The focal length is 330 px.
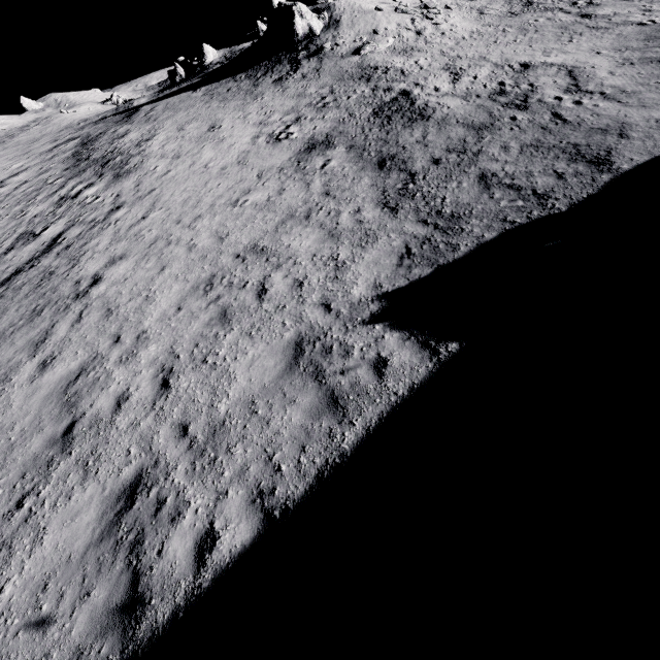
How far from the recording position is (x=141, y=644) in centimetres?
428

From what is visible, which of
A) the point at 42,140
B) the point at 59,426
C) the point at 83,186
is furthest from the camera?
the point at 42,140

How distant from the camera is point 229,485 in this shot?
18.3 feet

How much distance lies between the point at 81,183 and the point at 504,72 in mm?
22895

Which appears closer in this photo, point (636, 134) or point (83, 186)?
point (636, 134)

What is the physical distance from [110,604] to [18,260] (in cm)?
1452

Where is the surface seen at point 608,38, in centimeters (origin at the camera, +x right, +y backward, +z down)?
(1395, -1650, -1457)

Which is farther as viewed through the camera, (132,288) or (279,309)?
(132,288)

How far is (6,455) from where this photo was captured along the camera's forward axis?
7.09 metres

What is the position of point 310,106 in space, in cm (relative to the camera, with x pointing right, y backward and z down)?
(-110, -1906, -1290)

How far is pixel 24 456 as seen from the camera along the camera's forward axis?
274 inches

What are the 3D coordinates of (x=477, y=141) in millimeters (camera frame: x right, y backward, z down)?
(5528, -12328, -7031)

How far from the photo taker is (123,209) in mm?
14609

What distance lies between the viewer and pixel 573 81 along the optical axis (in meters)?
14.1

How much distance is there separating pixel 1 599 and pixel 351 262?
9231 millimetres

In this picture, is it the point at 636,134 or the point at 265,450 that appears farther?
the point at 636,134

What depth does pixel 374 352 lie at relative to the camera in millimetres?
6805

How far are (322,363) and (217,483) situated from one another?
292 centimetres

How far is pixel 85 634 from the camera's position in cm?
452

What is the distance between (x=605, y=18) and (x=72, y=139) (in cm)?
3660

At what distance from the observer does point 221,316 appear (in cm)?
873

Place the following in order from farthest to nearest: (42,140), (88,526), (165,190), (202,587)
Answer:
(42,140), (165,190), (88,526), (202,587)

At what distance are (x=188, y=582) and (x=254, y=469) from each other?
1688mm
